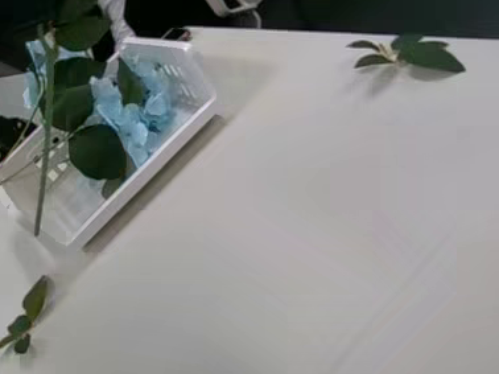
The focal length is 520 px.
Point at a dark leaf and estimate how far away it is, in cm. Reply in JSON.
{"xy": [102, 152], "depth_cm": 82.1}
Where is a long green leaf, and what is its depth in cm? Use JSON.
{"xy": [82, 35], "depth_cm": 41.7}
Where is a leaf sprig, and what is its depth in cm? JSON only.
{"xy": [413, 49], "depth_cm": 64.0}
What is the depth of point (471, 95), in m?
0.55
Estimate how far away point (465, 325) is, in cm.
39.8
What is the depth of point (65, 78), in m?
0.81
